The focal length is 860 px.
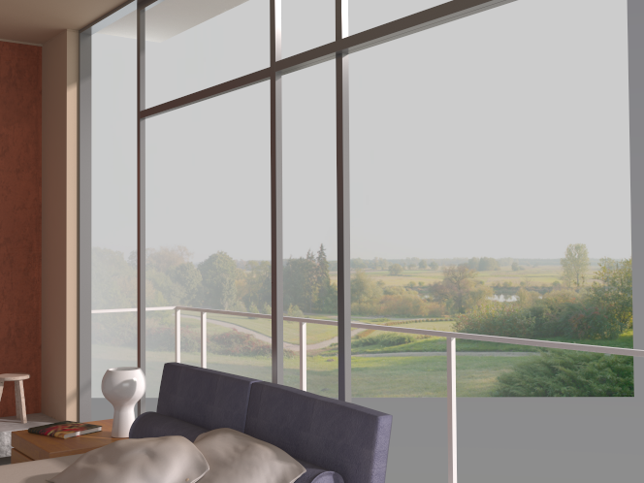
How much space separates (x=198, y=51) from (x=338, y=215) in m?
20.6

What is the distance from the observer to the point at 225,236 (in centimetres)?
2339

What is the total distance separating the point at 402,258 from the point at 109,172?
27.3ft

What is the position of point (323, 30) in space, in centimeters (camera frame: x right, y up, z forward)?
(4, 573, 2328)

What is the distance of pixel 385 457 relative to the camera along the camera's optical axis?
2891mm

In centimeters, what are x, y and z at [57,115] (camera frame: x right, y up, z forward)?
(-198, 94, 652)

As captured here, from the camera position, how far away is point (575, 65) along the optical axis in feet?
74.6

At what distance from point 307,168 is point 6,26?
17.1 meters

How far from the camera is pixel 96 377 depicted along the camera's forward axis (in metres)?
23.6

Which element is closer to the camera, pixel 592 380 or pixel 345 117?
pixel 345 117

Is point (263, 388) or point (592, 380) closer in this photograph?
point (263, 388)

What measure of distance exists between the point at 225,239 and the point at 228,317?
6.97 feet

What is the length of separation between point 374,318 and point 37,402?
657 inches

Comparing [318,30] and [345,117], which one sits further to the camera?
[318,30]

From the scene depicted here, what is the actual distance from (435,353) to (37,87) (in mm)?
17443

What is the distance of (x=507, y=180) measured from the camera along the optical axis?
74.9 feet

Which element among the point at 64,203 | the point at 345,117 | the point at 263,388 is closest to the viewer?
the point at 263,388

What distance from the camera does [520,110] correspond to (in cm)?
2283

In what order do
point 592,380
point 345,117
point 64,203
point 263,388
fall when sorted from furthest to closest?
point 592,380
point 64,203
point 345,117
point 263,388

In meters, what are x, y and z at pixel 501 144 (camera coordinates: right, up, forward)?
(4.82, 2.61, 22.85)

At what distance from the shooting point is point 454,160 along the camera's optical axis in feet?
75.3

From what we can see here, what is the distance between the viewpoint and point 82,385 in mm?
6370

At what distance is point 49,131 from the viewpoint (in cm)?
667
